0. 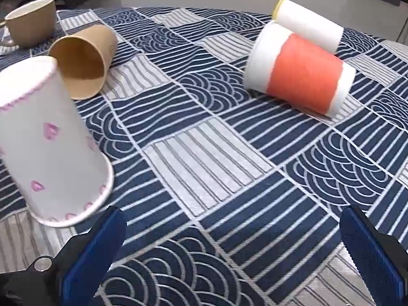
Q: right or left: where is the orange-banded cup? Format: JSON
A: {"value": "right"}
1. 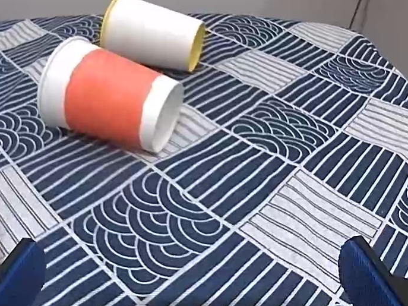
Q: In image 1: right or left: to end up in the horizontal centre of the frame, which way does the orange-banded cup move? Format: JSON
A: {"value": "right"}
